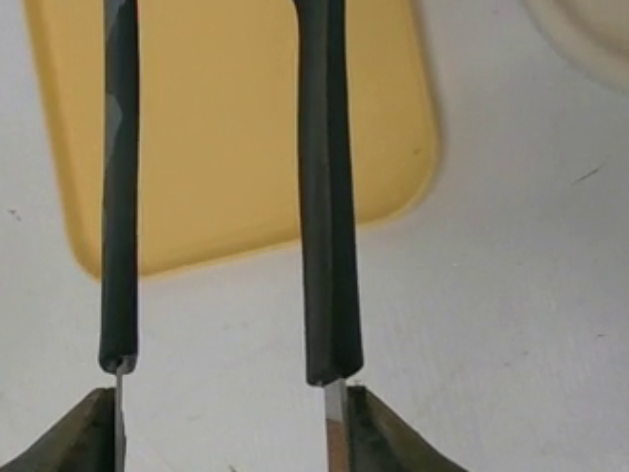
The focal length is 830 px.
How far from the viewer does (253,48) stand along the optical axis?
1.375 feet

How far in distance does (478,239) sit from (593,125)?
6.6 cm

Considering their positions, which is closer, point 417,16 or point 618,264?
point 618,264

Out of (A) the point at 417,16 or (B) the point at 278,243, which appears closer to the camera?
(A) the point at 417,16

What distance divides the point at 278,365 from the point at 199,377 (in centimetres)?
4.9

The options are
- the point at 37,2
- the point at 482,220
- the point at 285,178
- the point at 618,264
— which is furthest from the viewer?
the point at 37,2

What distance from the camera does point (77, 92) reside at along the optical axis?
471 mm

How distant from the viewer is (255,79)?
0.419 meters

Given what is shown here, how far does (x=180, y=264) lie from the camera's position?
0.441 m

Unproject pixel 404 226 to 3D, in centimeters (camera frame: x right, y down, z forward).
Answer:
(4.0, -0.4, 38.7)

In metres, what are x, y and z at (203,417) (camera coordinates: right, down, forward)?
(-0.061, 0.099, 0.440)

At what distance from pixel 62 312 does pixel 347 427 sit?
0.391 m

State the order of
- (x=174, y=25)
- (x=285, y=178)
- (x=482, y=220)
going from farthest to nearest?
(x=174, y=25)
(x=285, y=178)
(x=482, y=220)

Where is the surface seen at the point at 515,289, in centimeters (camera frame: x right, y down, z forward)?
(8.6, 2.4, 36.5)

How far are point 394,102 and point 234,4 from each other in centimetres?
10.3

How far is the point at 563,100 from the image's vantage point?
35.6 centimetres

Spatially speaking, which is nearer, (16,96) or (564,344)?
(564,344)

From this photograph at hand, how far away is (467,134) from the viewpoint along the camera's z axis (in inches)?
14.70

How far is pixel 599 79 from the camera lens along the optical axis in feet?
1.136

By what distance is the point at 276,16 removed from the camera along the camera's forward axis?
0.413m

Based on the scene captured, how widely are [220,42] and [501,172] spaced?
0.521 feet

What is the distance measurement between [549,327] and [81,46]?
296 mm

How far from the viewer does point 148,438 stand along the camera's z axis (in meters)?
0.458
